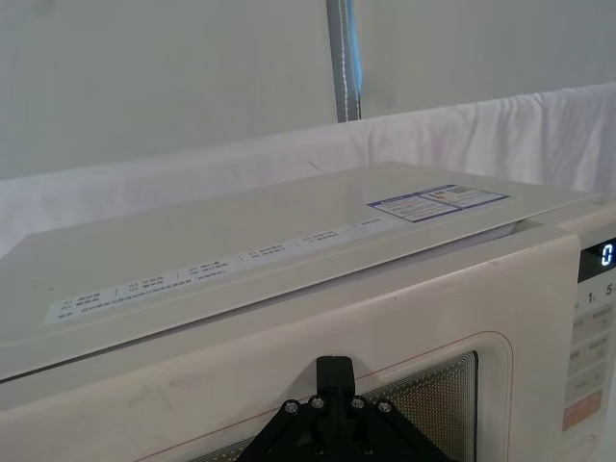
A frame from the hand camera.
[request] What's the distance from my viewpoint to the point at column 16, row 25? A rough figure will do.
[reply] Depth: 59cm.
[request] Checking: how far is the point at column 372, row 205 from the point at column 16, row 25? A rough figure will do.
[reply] Close to 65cm.
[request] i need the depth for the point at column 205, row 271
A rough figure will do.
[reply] 23cm.
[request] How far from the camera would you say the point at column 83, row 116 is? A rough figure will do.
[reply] The depth is 66cm.
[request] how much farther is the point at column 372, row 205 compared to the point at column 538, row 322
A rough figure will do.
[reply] By about 10cm.
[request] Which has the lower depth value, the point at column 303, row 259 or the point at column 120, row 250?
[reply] The point at column 303, row 259 is in front.
